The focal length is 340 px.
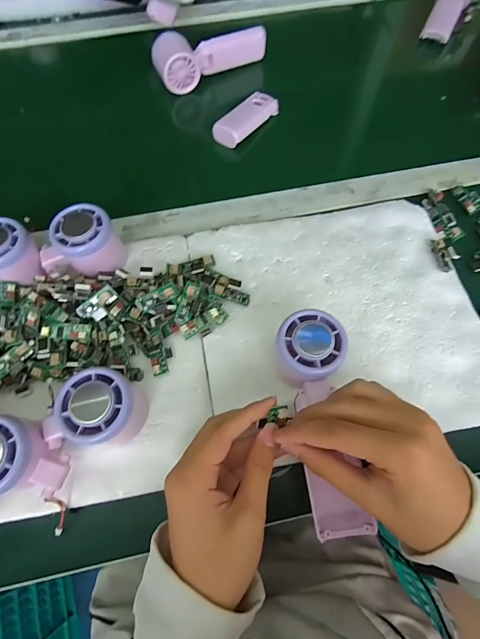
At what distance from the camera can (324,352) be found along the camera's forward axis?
10.48 inches

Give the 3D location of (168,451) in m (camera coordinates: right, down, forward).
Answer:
(-0.061, 0.114, 0.291)

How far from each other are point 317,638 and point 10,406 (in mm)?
313

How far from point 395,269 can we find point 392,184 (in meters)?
0.130

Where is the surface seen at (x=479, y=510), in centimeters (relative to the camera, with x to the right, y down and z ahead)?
(14.6, 11.7, 20.7)

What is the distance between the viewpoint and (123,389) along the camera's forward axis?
255 millimetres

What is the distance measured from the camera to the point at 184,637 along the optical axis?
0.674ft

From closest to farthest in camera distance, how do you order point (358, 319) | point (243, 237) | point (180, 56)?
1. point (358, 319)
2. point (243, 237)
3. point (180, 56)

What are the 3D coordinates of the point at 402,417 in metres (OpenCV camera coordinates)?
(0.103, 0.063, 0.216)

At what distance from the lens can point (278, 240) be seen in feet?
1.226

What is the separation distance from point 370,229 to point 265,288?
0.466 feet

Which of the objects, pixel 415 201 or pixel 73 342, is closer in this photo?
pixel 73 342

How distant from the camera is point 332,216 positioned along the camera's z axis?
0.389 metres

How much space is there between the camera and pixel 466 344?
323mm

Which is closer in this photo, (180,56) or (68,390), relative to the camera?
(68,390)

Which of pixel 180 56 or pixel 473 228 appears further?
pixel 180 56

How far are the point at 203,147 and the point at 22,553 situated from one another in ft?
1.578

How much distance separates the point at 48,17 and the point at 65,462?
71.9cm

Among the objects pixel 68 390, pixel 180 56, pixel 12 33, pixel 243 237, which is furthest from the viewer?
pixel 12 33

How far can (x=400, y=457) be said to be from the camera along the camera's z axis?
0.645 feet

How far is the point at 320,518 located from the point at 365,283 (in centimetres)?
22.1

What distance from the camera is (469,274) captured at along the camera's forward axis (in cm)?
36.2

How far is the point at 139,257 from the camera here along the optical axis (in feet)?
1.185
